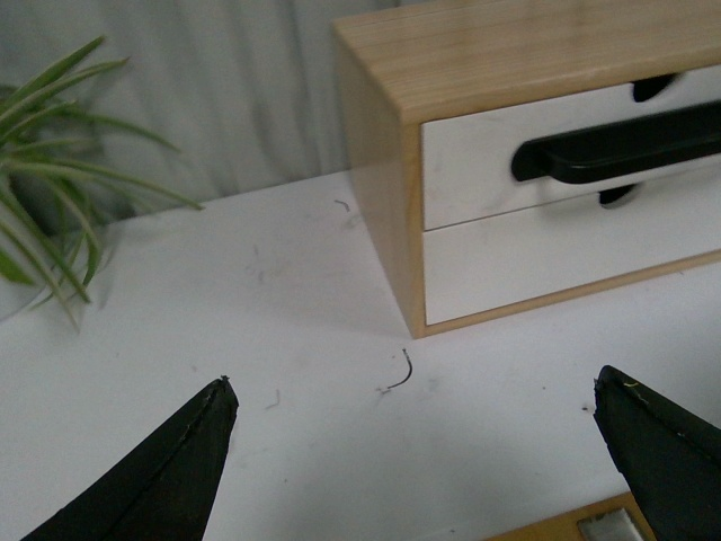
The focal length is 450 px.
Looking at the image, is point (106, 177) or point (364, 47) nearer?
point (364, 47)

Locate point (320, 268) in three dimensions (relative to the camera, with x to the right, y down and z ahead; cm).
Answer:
(-4.3, -0.9, 49.1)

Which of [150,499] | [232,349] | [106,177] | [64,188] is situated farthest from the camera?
[106,177]

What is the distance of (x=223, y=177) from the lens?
0.598 meters

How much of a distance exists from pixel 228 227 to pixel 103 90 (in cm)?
19.8

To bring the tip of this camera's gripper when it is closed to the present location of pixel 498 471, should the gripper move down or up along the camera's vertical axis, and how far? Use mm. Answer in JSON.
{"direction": "down", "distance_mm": 112}

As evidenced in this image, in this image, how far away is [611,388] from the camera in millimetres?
94

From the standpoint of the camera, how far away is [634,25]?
0.329 metres

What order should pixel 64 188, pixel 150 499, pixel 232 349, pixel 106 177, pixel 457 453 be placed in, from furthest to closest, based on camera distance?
pixel 106 177
pixel 64 188
pixel 232 349
pixel 457 453
pixel 150 499

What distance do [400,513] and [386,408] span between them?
7.9 cm

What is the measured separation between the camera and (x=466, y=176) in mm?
294

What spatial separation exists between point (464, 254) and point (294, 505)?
8.49 inches

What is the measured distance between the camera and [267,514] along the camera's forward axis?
303 mm

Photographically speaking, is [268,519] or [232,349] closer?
[268,519]

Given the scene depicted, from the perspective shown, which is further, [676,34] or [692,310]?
[692,310]

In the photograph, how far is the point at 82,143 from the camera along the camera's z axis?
1.672ft

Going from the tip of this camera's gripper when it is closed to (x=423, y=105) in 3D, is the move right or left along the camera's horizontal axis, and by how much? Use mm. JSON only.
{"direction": "right", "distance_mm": 28}

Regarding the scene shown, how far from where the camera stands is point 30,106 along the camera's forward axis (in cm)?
45.2

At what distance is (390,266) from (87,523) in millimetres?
368

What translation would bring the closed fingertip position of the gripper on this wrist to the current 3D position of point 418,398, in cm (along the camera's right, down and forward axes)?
(3.7, 7.5, 25.6)

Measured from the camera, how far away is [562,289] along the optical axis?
400 millimetres

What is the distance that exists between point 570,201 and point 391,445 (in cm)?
22.4

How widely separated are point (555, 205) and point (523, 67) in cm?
10.1

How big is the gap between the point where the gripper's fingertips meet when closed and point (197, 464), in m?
0.045

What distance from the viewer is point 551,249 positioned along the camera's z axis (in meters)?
0.360

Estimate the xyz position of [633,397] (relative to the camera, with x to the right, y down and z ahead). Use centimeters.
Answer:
(5.3, 2.3, 8.7)

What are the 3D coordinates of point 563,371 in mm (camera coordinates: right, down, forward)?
(163, 76, 359)
